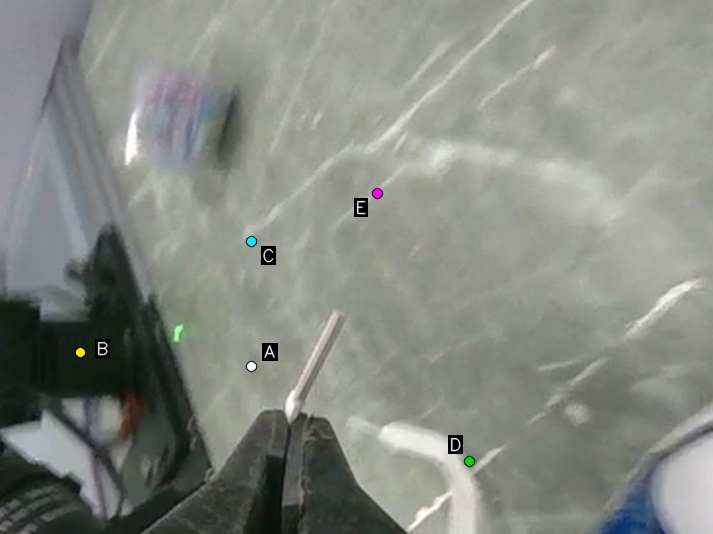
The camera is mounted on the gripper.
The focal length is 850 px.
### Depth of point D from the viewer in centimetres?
34.0 cm

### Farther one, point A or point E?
Point A

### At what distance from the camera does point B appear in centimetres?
56.1 cm

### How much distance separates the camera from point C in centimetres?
47.9 cm

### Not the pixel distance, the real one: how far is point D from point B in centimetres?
32.1 cm

